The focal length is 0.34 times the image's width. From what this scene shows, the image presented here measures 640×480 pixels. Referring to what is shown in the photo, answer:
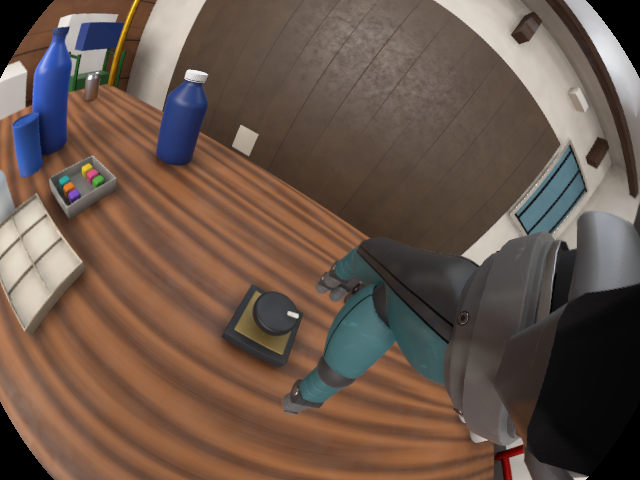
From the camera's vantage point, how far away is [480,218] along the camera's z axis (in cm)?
142.5

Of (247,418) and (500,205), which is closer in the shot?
(247,418)

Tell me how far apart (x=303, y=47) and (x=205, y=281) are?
60.84 inches

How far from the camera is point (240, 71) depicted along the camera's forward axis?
118.6 cm

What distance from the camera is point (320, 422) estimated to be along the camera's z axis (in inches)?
8.98

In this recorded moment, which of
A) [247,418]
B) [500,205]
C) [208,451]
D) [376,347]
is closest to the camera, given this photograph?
[376,347]

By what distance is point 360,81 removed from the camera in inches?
44.12

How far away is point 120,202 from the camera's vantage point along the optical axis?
0.891ft

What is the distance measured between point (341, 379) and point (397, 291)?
0.055m

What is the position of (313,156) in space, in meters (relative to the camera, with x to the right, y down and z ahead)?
(-0.047, -0.604, 1.484)

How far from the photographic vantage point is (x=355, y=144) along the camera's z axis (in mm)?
1374

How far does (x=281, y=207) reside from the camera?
1.731 feet

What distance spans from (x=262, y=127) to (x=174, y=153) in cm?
122.3

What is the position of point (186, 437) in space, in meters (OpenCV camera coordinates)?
(-0.149, 0.221, 0.135)

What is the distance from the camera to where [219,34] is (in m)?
1.001

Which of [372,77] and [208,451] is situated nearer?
[208,451]

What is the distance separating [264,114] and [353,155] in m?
0.722

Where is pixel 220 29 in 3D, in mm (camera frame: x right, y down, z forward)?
(-774, -1637, 973)

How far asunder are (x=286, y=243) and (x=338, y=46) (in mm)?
1392

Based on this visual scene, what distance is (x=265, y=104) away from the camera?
51.91 inches

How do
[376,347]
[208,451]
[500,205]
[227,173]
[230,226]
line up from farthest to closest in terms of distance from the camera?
[500,205], [227,173], [230,226], [208,451], [376,347]

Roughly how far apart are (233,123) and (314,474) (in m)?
1.890

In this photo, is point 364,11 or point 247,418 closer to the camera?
point 247,418
